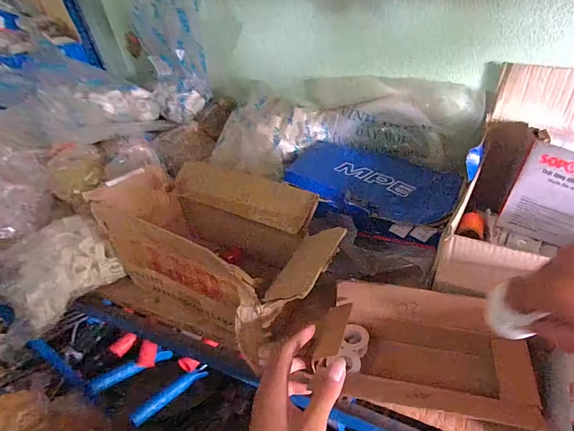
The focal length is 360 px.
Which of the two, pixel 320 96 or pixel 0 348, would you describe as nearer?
pixel 320 96

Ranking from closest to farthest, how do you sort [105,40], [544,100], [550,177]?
[550,177]
[544,100]
[105,40]

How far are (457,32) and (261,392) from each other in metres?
0.59

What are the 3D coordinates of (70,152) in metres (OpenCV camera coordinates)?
(-0.375, -0.105, 0.724)

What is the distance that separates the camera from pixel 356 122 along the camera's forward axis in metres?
0.69

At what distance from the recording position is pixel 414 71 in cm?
62.9

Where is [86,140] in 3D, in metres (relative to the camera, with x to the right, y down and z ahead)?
(-0.349, -0.127, 0.726)

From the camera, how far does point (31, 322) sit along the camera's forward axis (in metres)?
0.58

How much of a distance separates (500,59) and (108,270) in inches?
27.52

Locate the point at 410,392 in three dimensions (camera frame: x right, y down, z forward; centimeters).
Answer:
(15.1, 21.4, 39.8)

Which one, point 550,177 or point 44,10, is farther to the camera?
point 44,10

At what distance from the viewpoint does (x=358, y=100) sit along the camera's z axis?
0.68m

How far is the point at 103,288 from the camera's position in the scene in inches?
24.59

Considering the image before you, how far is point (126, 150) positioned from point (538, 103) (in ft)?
2.16

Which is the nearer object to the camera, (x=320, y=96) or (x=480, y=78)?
(x=480, y=78)

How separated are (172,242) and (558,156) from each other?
0.51m

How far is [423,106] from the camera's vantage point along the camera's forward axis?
625mm

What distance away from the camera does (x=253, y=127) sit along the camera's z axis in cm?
68.8

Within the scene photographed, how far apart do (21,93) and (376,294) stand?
27.12 inches

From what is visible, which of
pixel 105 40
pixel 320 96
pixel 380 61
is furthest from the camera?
pixel 105 40

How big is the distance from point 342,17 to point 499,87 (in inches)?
11.60

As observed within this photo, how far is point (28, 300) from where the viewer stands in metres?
0.59

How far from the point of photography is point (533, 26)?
0.50 m
